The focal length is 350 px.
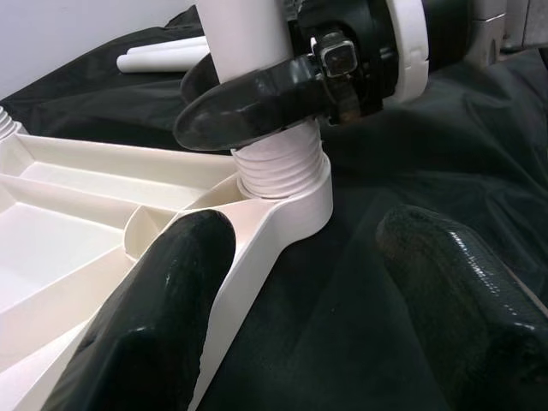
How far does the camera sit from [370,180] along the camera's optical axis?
0.694ft

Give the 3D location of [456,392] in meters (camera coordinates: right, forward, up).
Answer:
(0.033, 0.065, -0.035)

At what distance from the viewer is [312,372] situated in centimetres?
13.4

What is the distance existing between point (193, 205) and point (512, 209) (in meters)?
0.161

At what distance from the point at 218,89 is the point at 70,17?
463 mm

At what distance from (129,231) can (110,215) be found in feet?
0.173

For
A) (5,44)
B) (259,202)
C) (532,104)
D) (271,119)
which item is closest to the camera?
(271,119)

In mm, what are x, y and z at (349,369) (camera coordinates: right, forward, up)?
(27, 130, -62)

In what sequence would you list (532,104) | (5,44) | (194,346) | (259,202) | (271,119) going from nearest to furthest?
(194,346) → (271,119) → (259,202) → (532,104) → (5,44)

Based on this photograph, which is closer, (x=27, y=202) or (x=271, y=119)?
(x=271, y=119)

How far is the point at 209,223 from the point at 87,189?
21.5 cm

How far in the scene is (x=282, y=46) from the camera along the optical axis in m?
0.143

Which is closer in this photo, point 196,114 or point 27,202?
point 196,114

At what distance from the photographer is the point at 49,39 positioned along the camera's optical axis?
45.0 cm

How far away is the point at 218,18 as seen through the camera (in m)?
0.138

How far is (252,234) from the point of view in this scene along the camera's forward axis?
0.519 ft

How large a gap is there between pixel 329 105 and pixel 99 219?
0.168 m

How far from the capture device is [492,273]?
63 mm

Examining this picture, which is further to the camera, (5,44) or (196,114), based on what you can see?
(5,44)

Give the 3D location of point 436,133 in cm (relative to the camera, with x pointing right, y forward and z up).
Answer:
(10.0, 22.1, 4.5)

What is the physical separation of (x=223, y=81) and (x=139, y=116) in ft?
0.639

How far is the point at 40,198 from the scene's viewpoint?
24.9 cm

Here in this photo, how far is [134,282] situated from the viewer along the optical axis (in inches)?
2.53
